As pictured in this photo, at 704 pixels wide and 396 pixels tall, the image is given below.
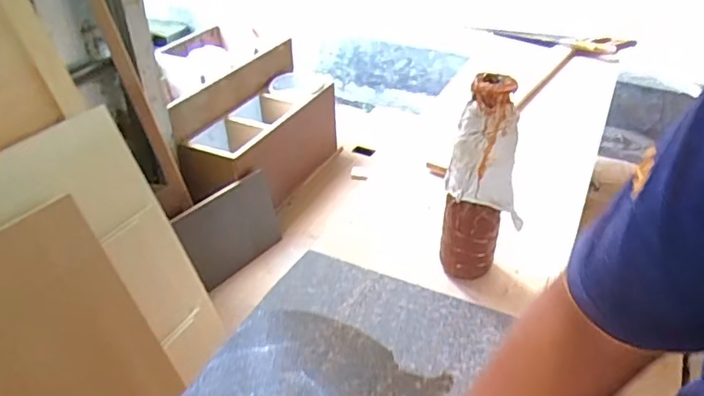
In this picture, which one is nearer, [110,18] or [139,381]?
[139,381]

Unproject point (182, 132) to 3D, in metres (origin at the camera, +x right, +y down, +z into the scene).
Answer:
(-0.585, -0.227, 1.913)

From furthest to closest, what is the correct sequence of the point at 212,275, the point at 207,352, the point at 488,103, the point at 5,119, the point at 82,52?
1. the point at 212,275
2. the point at 82,52
3. the point at 207,352
4. the point at 5,119
5. the point at 488,103

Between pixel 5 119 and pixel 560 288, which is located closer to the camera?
pixel 560 288

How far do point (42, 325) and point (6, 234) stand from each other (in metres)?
0.204

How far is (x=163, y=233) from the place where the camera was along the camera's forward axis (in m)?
1.429

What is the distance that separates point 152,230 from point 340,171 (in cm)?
105.0

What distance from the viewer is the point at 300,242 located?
2.051 meters

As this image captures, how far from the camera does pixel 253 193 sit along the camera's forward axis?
6.308 ft

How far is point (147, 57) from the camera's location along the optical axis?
1.642 metres

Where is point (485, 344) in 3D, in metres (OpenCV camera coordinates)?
(0.181, 0.197, 0.746)

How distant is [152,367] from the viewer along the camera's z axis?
126.0cm

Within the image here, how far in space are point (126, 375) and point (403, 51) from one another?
1953mm

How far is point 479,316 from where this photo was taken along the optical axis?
79.4cm

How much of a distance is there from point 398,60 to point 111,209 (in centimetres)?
171.3

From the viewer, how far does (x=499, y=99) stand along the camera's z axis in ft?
2.242

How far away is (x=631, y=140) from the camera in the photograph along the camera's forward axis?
221.6cm

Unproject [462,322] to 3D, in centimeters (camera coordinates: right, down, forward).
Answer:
(15.7, 17.7, 78.4)

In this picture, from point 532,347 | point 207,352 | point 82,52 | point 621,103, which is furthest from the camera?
point 621,103

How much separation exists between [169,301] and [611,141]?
70.13 inches

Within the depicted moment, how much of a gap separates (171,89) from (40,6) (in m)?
0.683

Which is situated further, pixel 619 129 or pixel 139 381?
pixel 619 129

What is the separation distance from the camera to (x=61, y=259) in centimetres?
112.2
